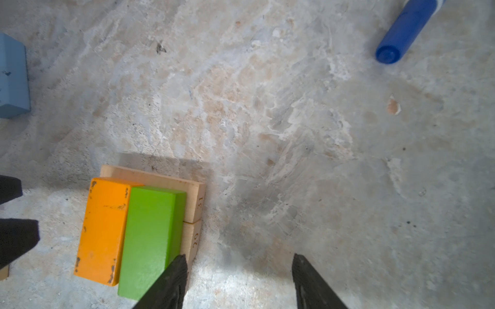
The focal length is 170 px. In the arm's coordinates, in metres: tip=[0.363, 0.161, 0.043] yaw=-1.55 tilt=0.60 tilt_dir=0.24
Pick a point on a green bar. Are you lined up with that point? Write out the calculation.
Green bar: pixel (157, 205)
Where the gripper would land if lowered vertically: (242, 247)
Offset right in the image ≈ -0.046 m
Offset up in the image ≈ 0.030 m
Image right, in the arm's axes = (cos(yaw), sin(yaw)) = (cos(-1.55), sin(-1.55)) = (0.021, -1.000)
Image up, in the arm's axes = (-sin(yaw), cos(yaw)) = (1.000, 0.021)
Move = offset right × image right + offset up × image up = -0.046 × (0.021, -1.000) + 0.030 × (1.000, 0.021) = (0.029, 0.047) m
Target = tip + move = (0.363, 0.161) + (0.029, 0.047) = (0.392, 0.208) m
Length of the move = √(0.029² + 0.047²) = 0.055 m
Lined up (within 0.02 m)? 0.055 ≥ 0.02, so no
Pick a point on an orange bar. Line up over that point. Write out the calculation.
Orange bar: pixel (98, 259)
Where the gripper would land if lowered vertically: (242, 247)
Offset right in the image ≈ -0.085 m
Offset up in the image ≈ 0.000 m
Image right, in the arm's axes = (cos(yaw), sin(yaw)) = (cos(-1.55), sin(-1.55)) = (0.021, -1.000)
Image up, in the arm's axes = (-sin(yaw), cos(yaw)) = (1.000, 0.021)
Move = offset right × image right + offset up × image up = -0.085 × (0.021, -1.000) + 0.000 × (1.000, 0.021) = (-0.002, 0.085) m
Target = tip + move = (0.363, 0.161) + (-0.002, 0.085) = (0.361, 0.246) m
Length of the move = √((-0.002)² + 0.085²) = 0.085 m
Lined up to begin with (within 0.02 m)? 0.085 ≥ 0.02, so no
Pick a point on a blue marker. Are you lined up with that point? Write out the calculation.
Blue marker: pixel (418, 11)
Where the gripper would land if lowered vertically: (242, 247)
Offset right in the image ≈ 0.107 m
Offset up in the image ≈ 0.134 m
Image right, in the arm's axes = (cos(yaw), sin(yaw)) = (cos(-1.55), sin(-1.55)) = (0.021, -1.000)
Image up, in the arm's axes = (-sin(yaw), cos(yaw)) = (1.000, 0.021)
Move = offset right × image right + offset up × image up = 0.107 × (0.021, -1.000) + 0.134 × (1.000, 0.021) = (0.136, -0.104) m
Target = tip + move = (0.363, 0.161) + (0.136, -0.104) = (0.499, 0.057) m
Length of the move = √(0.136² + (-0.104)²) = 0.171 m
Lined up (within 0.02 m)? 0.171 ≥ 0.02, so no
